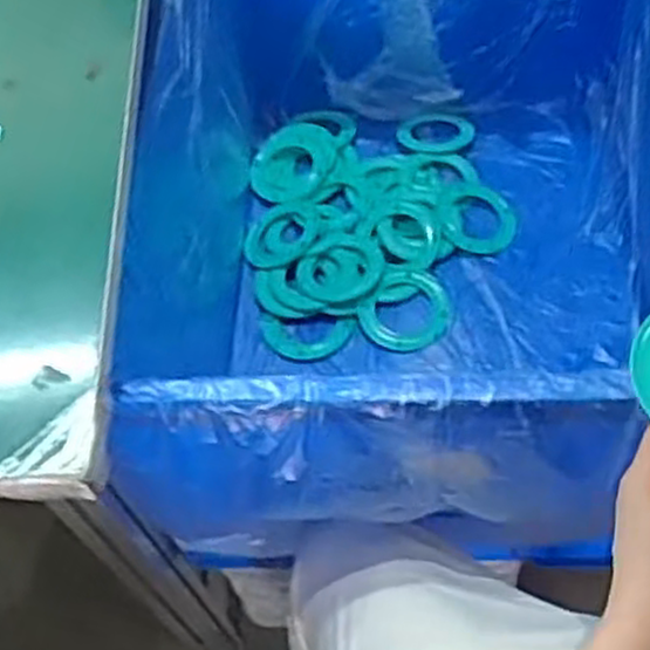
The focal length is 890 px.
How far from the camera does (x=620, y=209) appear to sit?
1.112 m

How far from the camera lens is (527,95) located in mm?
1240

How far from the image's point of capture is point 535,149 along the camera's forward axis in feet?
4.012

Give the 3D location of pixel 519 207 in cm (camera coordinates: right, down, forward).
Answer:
(25.9, -15.6, 116.2)

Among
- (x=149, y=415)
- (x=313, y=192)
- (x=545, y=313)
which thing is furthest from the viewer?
(x=313, y=192)

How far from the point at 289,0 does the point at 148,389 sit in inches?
26.57

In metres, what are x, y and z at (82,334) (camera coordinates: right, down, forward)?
(-0.324, 0.012, 1.214)

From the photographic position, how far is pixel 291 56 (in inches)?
46.11

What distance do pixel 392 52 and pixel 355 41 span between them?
5.5 cm

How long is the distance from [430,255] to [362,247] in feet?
0.282

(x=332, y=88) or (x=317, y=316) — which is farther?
(x=332, y=88)

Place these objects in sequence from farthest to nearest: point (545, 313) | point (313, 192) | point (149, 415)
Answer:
point (313, 192)
point (545, 313)
point (149, 415)

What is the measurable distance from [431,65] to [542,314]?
0.394 metres

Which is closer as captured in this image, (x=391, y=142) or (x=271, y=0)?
(x=271, y=0)

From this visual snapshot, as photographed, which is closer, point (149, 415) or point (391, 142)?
point (149, 415)

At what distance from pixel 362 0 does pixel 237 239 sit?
34.7 cm

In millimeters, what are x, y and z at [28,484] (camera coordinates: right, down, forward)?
(-166, 89, 515)

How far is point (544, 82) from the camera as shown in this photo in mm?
1219

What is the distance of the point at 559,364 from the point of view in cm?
101.8

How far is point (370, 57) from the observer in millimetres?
1203

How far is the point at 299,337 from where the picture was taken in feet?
3.464

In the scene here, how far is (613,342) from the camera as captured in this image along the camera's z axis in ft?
3.373

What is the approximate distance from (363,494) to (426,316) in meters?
0.462
